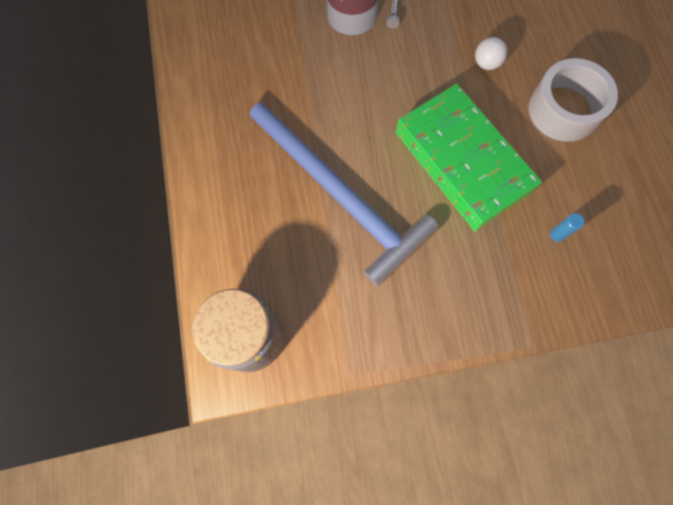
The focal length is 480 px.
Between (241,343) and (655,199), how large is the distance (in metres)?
0.570

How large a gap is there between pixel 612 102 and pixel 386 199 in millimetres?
320

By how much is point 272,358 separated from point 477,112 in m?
0.414

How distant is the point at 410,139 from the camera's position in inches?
25.35

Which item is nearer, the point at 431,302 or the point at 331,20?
the point at 431,302

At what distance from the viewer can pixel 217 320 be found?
1.610 feet

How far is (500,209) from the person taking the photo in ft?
1.973

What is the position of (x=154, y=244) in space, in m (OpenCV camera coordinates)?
(-0.485, -0.021, 1.278)

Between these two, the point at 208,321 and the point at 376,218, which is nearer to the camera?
the point at 208,321

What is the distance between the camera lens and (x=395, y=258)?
597 mm

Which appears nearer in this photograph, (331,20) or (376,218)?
(376,218)

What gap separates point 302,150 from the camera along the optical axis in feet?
2.101

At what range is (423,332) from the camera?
1.960 ft

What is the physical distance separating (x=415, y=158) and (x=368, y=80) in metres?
0.141

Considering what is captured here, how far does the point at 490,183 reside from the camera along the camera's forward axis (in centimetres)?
61.1

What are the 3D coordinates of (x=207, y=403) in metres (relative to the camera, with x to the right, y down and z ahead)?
(-0.156, 0.182, 0.578)

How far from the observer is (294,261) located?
0.625m
